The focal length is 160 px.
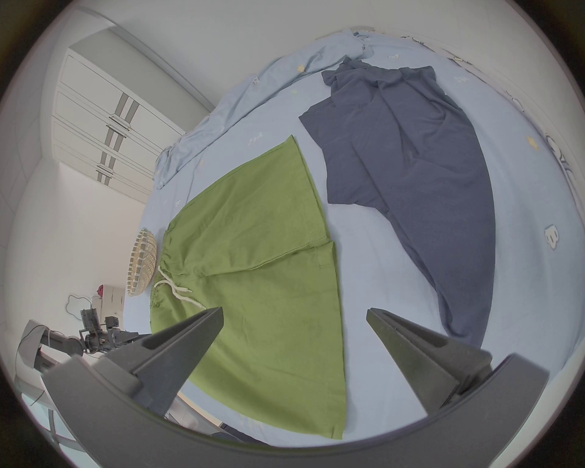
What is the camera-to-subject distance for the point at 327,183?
0.226 meters

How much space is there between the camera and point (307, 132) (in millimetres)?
301

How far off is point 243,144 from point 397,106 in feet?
1.307

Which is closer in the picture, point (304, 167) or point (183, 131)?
point (304, 167)

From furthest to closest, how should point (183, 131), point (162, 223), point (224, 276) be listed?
point (183, 131) → point (162, 223) → point (224, 276)

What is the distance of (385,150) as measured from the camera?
19.1 centimetres

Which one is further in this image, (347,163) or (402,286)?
(347,163)

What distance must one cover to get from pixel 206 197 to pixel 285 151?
0.803 ft

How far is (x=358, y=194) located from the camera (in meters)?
0.195

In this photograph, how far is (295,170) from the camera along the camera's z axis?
10.54 inches

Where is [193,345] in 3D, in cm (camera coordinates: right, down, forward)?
(-4.6, 5.1, 5.6)

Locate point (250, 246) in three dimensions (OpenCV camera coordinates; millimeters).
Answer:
(-64, 19, 232)

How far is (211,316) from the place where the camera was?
0.075 m

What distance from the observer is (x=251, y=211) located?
0.277 m

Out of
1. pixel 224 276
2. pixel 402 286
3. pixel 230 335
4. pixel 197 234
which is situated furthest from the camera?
pixel 197 234

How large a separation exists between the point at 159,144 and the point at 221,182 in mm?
1335

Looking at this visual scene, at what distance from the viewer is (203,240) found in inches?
11.69

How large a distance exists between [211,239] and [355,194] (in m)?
0.260

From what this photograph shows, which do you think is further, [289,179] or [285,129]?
[285,129]

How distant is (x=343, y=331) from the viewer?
0.515 ft

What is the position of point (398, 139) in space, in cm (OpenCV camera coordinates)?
(16.0, -14.3, 18.8)

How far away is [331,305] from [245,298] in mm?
129

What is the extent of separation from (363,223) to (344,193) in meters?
0.049
